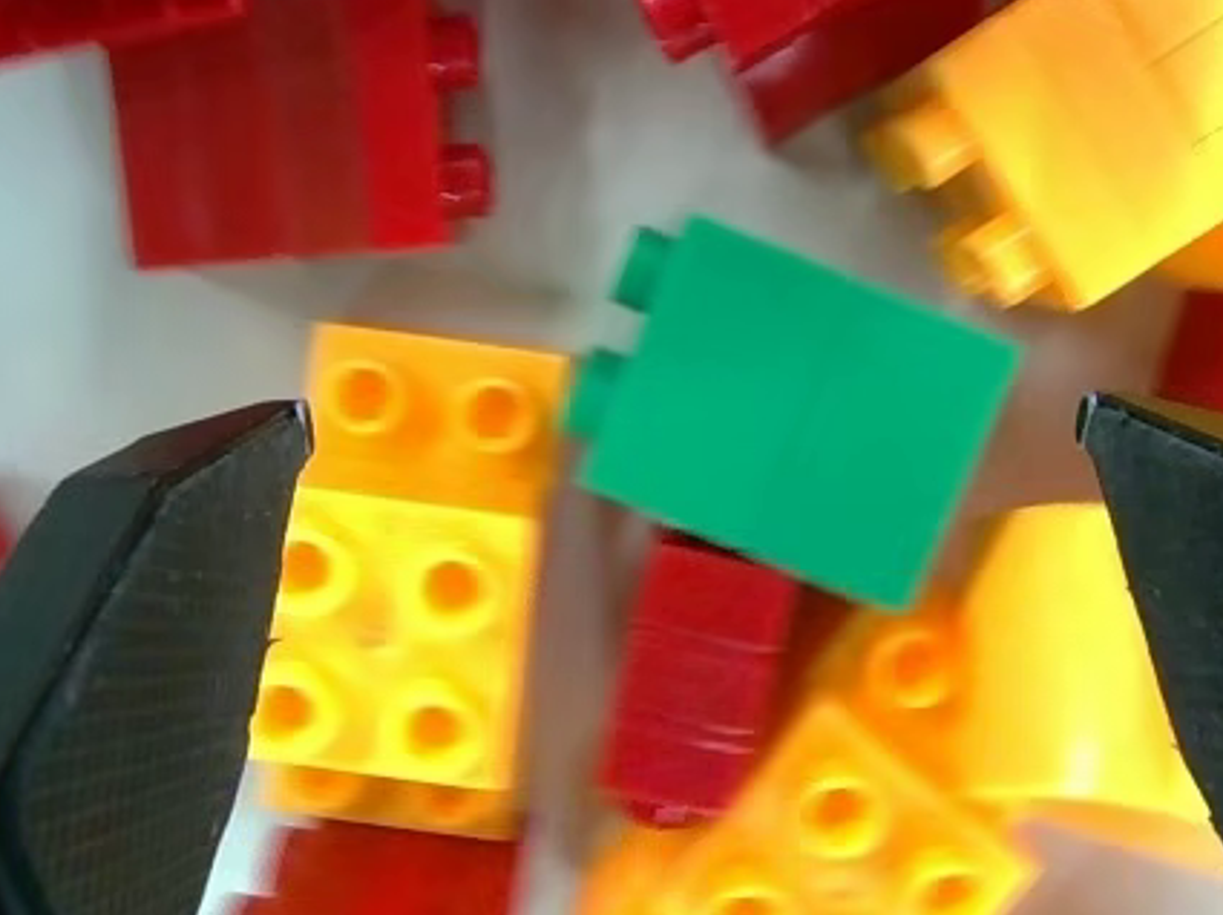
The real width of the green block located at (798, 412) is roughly 1.4 inches.
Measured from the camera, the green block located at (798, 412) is 4.6 inches away.
